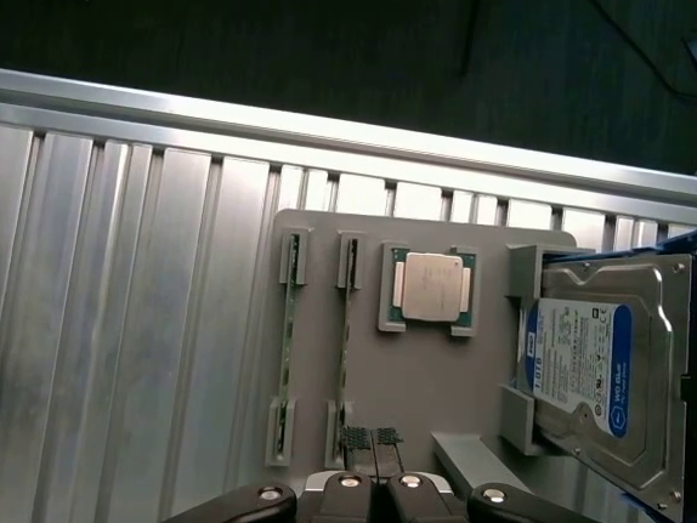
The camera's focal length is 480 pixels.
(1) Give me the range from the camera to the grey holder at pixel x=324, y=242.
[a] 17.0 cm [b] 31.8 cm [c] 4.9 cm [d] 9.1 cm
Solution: b
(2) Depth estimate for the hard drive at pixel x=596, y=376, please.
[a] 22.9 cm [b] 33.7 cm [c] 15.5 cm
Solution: a
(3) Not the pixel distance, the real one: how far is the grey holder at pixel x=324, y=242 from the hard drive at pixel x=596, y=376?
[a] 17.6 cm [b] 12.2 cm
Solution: a
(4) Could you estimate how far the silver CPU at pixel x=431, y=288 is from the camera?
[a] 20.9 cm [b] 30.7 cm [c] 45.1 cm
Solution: b
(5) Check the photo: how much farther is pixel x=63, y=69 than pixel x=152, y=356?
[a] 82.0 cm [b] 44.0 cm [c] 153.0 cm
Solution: a
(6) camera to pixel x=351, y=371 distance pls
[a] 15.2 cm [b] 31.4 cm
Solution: b
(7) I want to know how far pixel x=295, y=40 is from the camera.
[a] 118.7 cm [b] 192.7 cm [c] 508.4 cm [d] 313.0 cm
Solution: a
